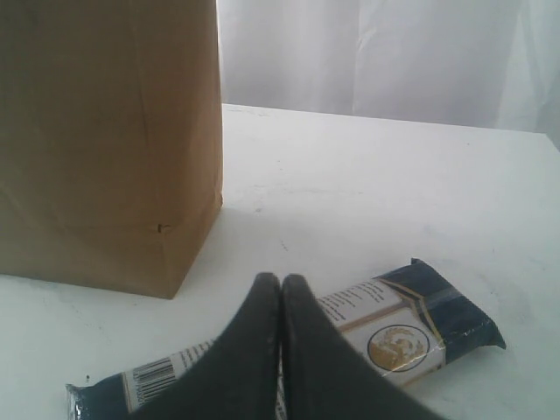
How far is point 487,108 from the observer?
739mm

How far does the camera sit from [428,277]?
1.161ft

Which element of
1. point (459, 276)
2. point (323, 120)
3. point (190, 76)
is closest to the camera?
point (190, 76)

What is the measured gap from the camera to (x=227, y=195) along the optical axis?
0.504 m

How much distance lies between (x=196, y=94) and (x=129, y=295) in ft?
0.589

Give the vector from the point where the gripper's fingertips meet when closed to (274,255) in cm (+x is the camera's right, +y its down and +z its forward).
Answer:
(-0.4, 2.9, 29.5)

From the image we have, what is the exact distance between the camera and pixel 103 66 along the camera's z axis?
26.2cm

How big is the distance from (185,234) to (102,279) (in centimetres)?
7.8

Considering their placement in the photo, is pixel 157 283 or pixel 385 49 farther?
pixel 385 49

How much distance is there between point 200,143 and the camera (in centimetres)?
35.1

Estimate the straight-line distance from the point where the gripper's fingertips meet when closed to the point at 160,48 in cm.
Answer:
20.4

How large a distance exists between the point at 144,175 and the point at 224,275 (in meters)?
0.130

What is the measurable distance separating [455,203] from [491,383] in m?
0.237

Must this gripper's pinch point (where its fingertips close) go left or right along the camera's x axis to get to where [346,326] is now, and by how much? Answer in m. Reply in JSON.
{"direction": "right", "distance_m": 0.048}

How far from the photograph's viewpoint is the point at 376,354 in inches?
11.39

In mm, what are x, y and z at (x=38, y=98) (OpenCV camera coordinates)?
(-152, -59, 275)

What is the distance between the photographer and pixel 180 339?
13.00 inches

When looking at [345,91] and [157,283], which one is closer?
[157,283]

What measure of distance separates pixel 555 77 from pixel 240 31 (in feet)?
1.717

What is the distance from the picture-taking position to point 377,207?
48.9 cm

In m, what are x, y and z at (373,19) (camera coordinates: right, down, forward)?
(0.155, -0.284, 0.714)

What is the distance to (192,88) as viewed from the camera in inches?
12.02

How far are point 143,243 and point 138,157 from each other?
7.6cm

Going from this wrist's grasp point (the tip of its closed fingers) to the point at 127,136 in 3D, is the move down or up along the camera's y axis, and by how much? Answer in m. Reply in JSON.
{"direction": "up", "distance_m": 0.069}

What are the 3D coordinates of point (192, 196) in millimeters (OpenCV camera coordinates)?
(-72, 3, 361)

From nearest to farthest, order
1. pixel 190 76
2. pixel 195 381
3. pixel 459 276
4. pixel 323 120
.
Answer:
pixel 195 381 < pixel 190 76 < pixel 459 276 < pixel 323 120
